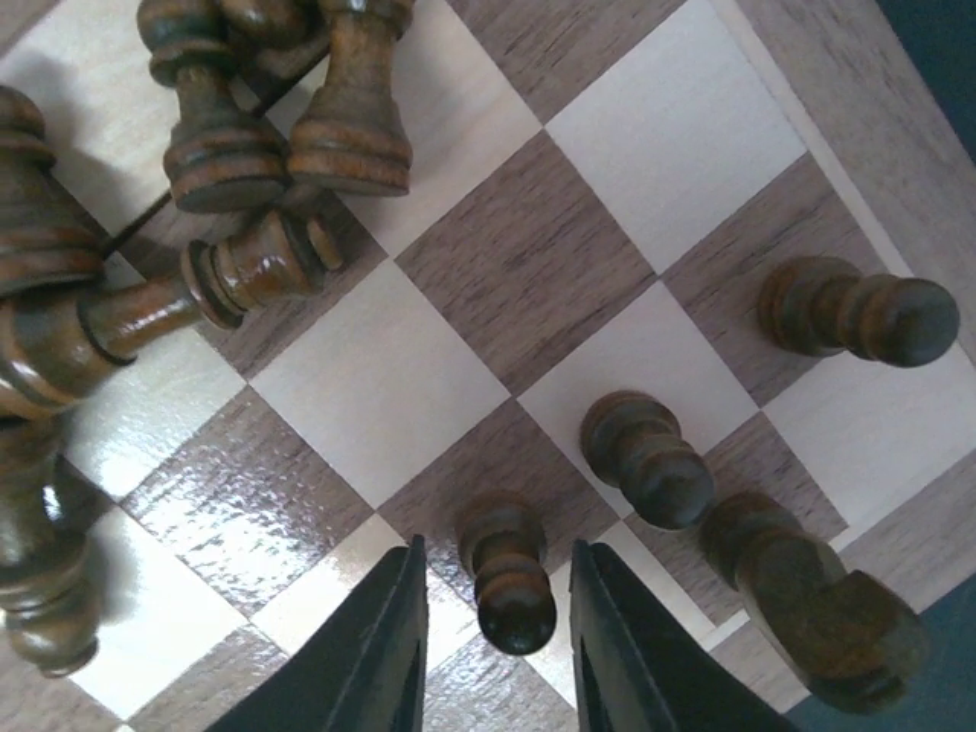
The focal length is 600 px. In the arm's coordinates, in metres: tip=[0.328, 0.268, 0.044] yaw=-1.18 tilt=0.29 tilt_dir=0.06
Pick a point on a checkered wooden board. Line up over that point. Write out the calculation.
Checkered wooden board: pixel (615, 182)
Going straight down, the gripper lands at: (499, 575)
Offset right in the image ≈ 0.019 m
Offset up in the image ≈ 0.061 m
Image right, in the arm's axes = (cos(yaw), sin(yaw)) = (cos(-1.18), sin(-1.18)) = (0.381, -0.925)
Image up, in the arm's axes = (-sin(yaw), cos(yaw)) = (0.925, 0.381)
Move = offset right × image right + offset up × image up = 0.019 × (0.381, -0.925) + 0.061 × (0.925, 0.381) = (0.064, 0.006) m
New position = tip + move = (0.328, 0.268) + (0.064, 0.006) = (0.392, 0.274) m
Length of the move = √(0.064² + 0.006²) = 0.064 m
Already lined up (within 0.02 m)? 0.064 ≥ 0.02, so no
